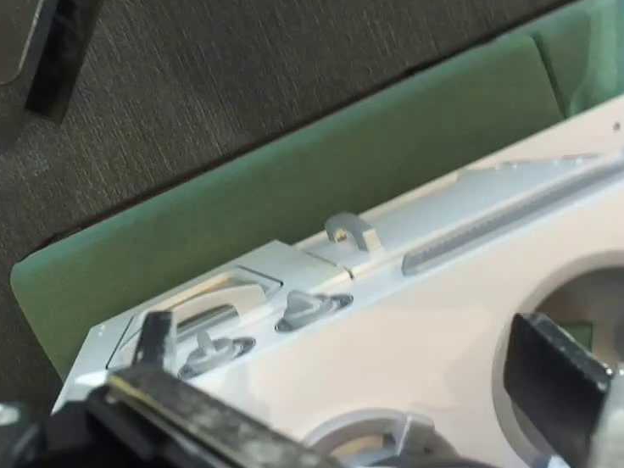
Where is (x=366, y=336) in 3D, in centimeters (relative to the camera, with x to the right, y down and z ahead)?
(3.3, 6.3, 38.8)

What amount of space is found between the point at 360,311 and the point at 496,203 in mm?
170

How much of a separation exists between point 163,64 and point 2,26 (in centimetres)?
69.3

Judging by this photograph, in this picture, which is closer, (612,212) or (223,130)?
(612,212)

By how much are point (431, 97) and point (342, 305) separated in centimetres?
42.7

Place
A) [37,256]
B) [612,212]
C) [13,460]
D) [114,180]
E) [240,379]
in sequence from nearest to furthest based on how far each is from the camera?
[13,460]
[240,379]
[612,212]
[37,256]
[114,180]

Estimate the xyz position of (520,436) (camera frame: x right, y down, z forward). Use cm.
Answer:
(13.2, 13.0, 41.8)

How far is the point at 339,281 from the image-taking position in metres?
0.448

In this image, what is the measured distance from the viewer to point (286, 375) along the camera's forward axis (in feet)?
1.252

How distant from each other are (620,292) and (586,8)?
52.1 cm

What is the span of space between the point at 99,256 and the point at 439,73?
1.498 feet

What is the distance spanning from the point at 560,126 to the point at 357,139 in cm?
23.4

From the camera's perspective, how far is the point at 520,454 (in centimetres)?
42.0

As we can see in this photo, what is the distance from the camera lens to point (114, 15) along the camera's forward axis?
41.96 inches

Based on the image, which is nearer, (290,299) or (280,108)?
(290,299)

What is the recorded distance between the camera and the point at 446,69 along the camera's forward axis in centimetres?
77.1

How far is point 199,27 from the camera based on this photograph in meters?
1.100

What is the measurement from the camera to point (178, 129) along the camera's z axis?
43.91 inches

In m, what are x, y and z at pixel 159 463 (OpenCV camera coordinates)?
(-0.023, 0.035, 0.093)

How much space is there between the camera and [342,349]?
0.386 meters

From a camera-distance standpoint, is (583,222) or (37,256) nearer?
(583,222)

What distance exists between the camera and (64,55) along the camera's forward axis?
1.017m

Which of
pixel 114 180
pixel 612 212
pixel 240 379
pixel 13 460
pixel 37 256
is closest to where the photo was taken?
pixel 13 460
